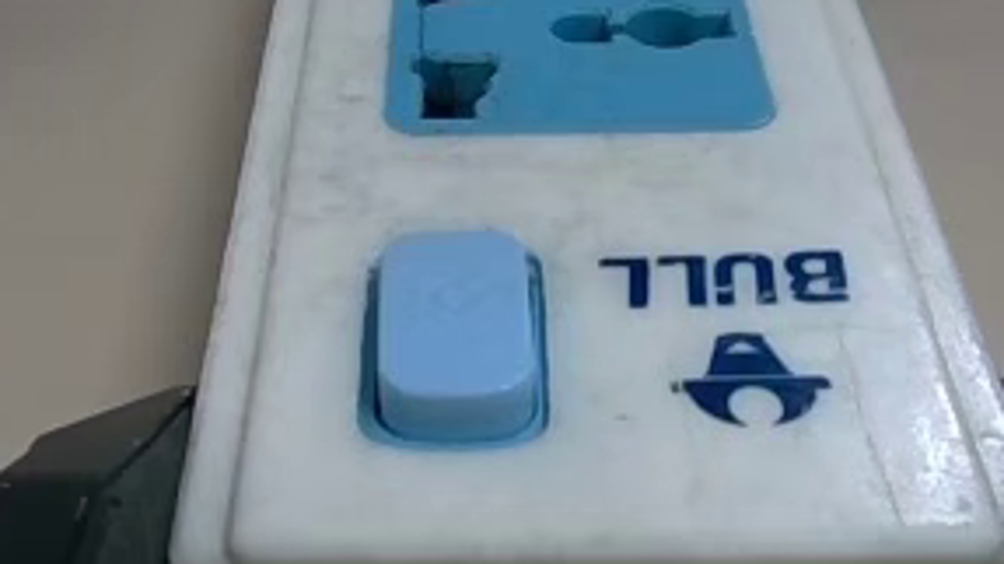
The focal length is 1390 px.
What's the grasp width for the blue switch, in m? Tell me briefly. Something like 0.012 m.
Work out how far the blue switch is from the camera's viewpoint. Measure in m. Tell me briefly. Around 0.091 m.
